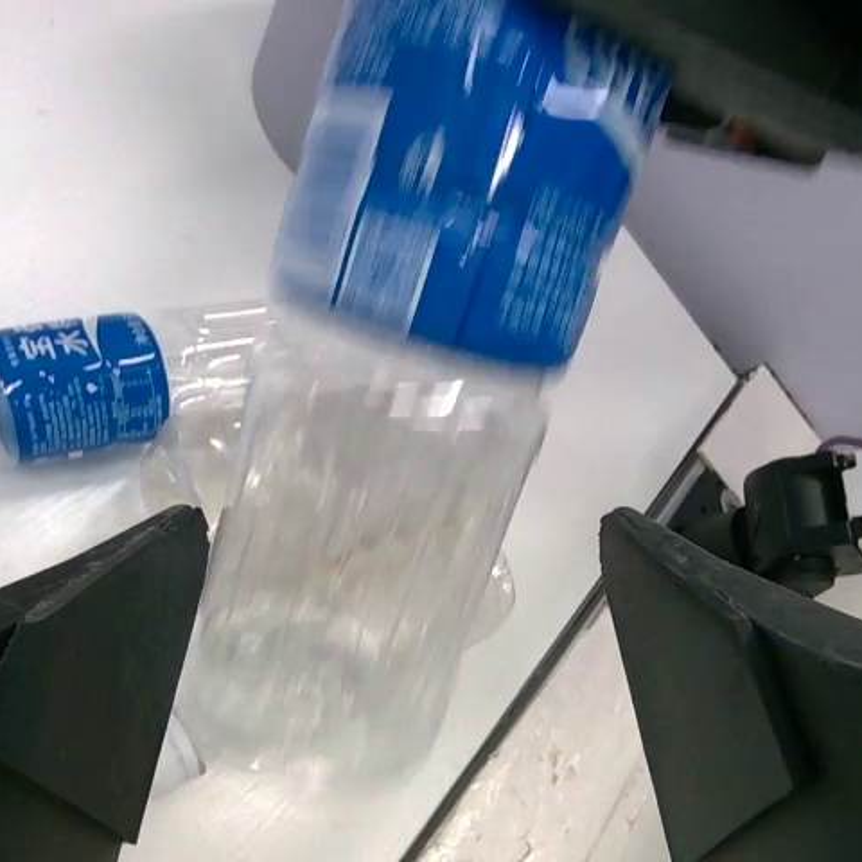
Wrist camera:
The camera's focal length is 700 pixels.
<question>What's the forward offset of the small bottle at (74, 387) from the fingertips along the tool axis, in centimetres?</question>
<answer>The small bottle at (74, 387) is 12.5 cm ahead.</answer>
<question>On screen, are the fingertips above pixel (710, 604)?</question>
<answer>Yes.</answer>
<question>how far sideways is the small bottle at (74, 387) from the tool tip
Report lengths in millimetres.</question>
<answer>From here, 147 mm to the left.</answer>
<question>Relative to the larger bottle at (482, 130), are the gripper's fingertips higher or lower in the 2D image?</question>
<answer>In the 2D image, the gripper's fingertips appear lower than the larger bottle at (482, 130).</answer>
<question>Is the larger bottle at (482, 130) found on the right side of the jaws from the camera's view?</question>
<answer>yes</answer>
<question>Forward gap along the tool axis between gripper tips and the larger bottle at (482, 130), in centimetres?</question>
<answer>I'd say 3.6 cm.</answer>
